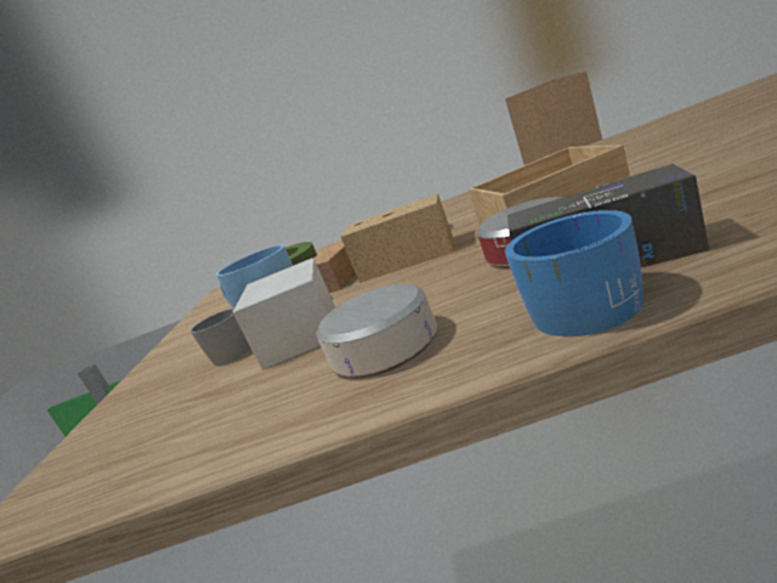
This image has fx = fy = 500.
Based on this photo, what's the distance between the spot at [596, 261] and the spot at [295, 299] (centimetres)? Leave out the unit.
24
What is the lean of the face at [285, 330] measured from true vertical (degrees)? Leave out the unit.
0
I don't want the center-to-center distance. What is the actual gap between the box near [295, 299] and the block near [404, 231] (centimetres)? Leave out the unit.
6
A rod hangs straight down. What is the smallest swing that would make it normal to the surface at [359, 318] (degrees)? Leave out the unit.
0
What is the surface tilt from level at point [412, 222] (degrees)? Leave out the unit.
90
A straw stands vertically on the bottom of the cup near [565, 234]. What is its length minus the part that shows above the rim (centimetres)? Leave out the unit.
5
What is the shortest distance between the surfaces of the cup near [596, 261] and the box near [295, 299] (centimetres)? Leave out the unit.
17
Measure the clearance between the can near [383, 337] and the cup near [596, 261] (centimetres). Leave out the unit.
6
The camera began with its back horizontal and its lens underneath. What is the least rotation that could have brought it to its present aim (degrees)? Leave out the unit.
73
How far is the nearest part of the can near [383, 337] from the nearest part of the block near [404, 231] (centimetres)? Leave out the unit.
15
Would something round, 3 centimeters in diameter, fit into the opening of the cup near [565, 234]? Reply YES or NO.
YES
